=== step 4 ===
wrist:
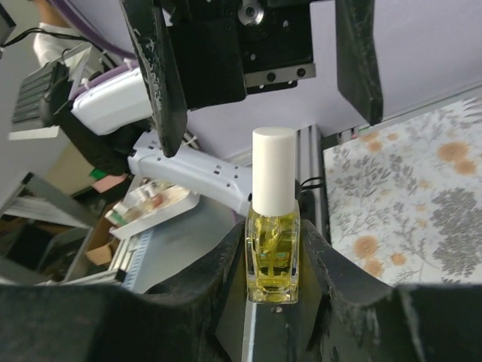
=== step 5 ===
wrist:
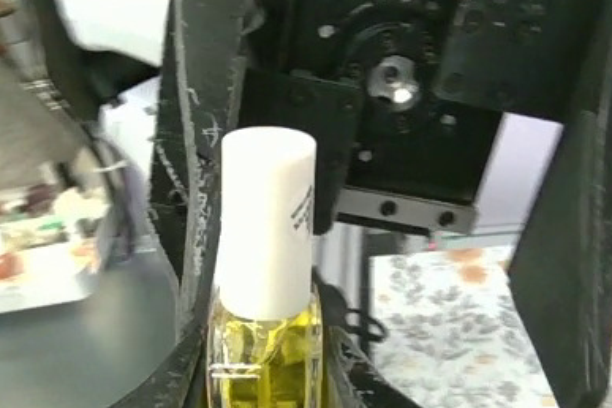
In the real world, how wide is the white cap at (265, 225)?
0.6 inches or so.
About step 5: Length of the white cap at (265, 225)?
That's around 1.3 inches.
